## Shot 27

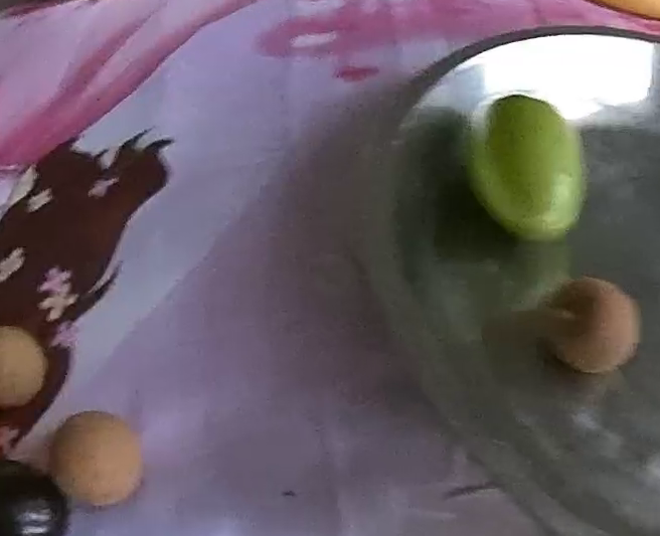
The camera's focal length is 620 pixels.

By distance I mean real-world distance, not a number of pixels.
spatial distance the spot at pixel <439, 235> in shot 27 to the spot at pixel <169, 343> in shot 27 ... 9.0 cm
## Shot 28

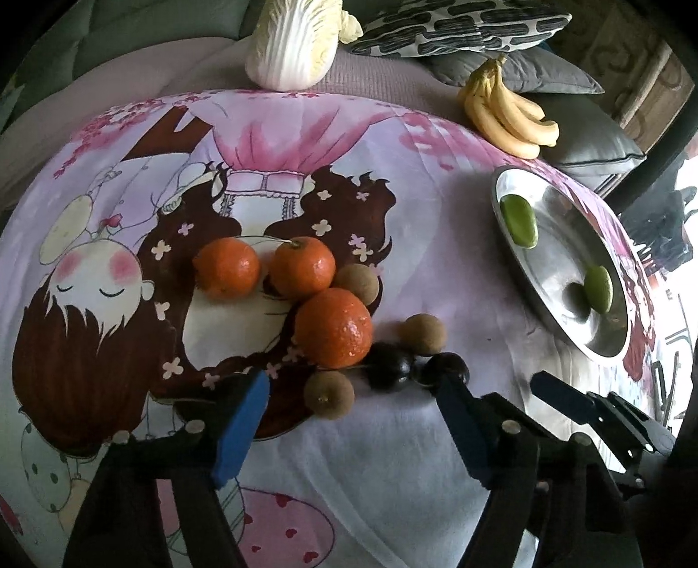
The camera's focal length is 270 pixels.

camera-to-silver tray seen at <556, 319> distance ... 15.3 cm
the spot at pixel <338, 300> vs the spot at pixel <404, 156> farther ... the spot at pixel <404, 156>
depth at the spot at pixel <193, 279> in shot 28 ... 15.0 cm
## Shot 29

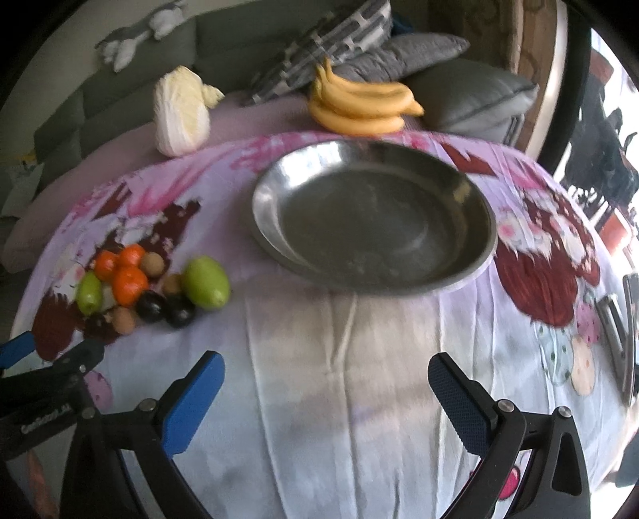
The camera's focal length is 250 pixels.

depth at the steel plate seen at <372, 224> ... 23.3 cm
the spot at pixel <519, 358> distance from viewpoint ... 14.7 cm
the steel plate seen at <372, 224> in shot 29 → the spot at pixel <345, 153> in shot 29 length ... 12.2 cm
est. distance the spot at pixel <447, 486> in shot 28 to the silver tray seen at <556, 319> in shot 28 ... 13.6 cm
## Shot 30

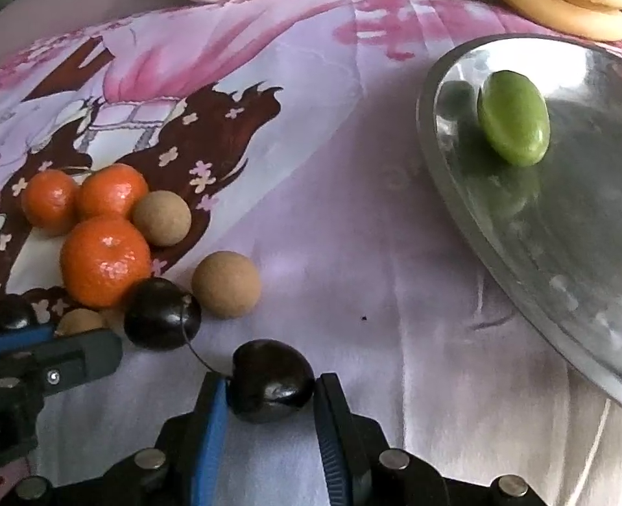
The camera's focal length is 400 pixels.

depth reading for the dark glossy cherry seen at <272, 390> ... 11.6 cm
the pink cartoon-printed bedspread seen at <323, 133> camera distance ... 20.0 cm
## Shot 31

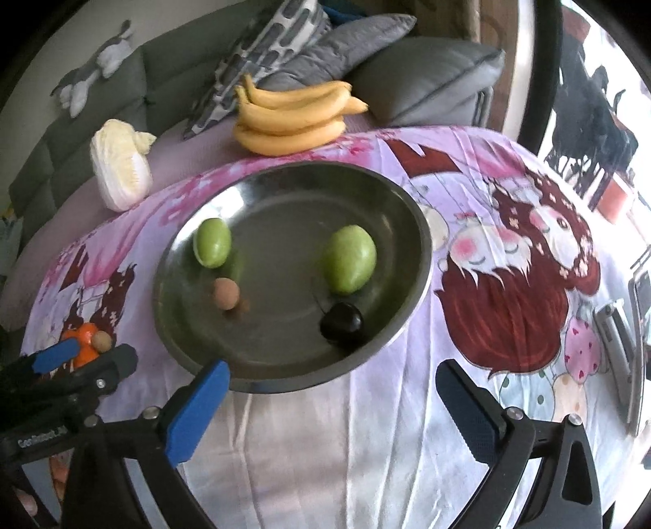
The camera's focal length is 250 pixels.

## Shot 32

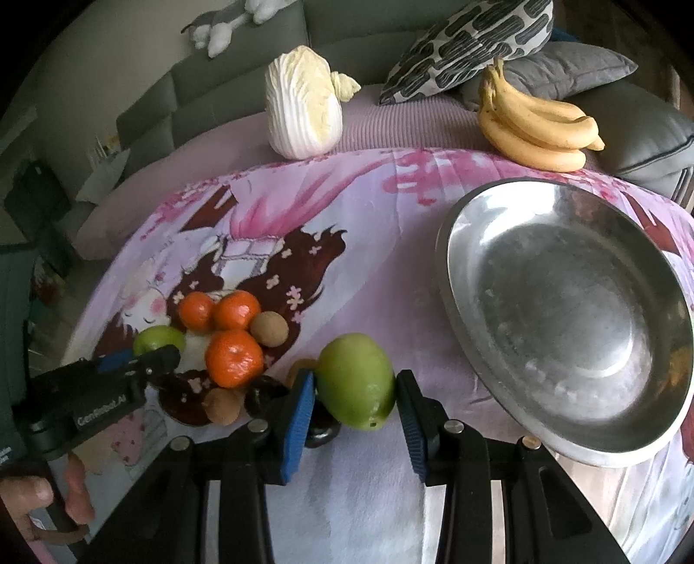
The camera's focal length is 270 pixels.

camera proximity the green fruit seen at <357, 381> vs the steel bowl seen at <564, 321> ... the green fruit
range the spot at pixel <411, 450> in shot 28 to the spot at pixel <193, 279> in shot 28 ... 16.5 cm
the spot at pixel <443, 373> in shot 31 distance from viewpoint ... 9.6 cm
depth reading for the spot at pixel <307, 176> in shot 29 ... 27.2 cm
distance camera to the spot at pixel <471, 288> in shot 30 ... 14.5 cm
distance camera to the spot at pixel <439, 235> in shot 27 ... 19.4 cm
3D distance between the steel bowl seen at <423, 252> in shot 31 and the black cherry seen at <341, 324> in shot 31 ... 7.6 cm
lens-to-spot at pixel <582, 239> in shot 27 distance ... 19.9 cm
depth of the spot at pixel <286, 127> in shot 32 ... 30.4 cm
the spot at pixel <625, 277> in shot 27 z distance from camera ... 18.9 cm
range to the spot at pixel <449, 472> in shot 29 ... 10.8 cm
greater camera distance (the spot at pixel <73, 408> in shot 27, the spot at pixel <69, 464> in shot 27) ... the spot at pixel <73, 408> in shot 27
